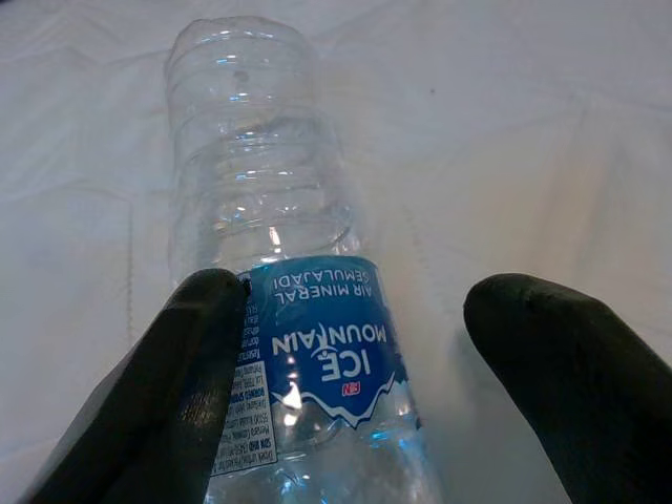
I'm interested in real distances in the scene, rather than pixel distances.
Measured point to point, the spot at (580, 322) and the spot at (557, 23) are 21 cm apart.
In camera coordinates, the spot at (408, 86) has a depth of 20 cm.
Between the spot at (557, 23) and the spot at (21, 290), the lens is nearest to the spot at (21, 290).
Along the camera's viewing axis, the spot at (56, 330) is 15 cm out.
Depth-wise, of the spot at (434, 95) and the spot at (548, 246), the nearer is the spot at (548, 246).
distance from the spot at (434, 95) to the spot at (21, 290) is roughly 18 cm
